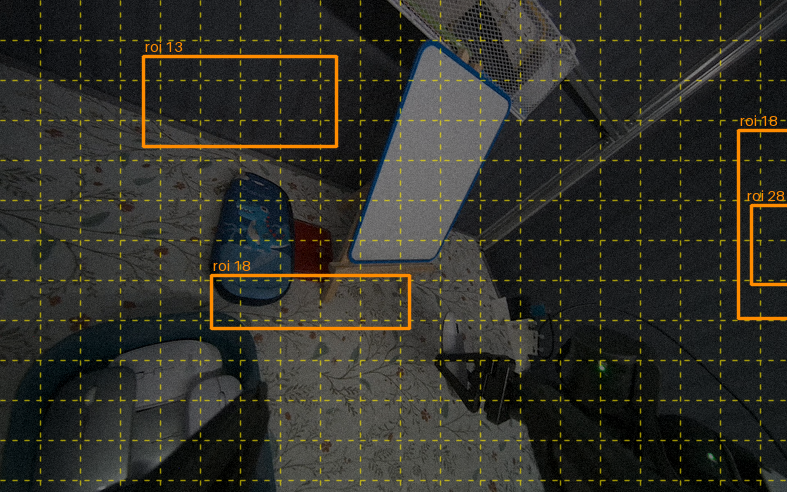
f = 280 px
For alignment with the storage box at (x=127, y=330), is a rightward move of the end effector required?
nope
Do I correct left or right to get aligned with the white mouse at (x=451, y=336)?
In the photo, the white mouse at (x=451, y=336) is found to the right of the gripper.
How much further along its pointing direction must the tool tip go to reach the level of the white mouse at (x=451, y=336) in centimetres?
The fingertips would come level with the white mouse at (x=451, y=336) after a forward move of 23.1 cm.
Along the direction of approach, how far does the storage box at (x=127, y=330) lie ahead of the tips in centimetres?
Along the gripper's pointing direction, the storage box at (x=127, y=330) lies ahead of the fingertips by 13.8 cm.
